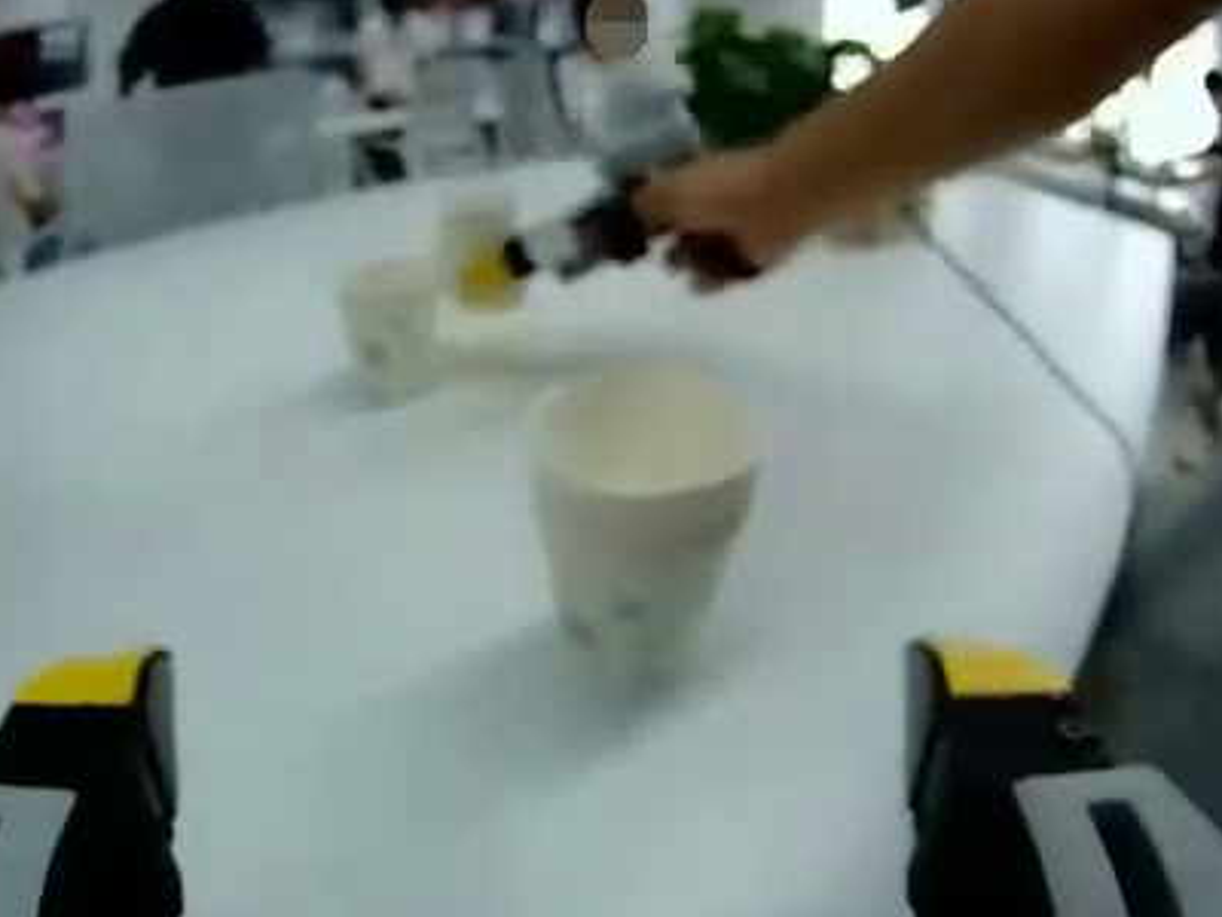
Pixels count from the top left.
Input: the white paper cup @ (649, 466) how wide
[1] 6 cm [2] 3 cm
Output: 1
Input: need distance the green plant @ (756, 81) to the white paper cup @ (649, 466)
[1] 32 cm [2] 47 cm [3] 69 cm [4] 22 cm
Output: 3
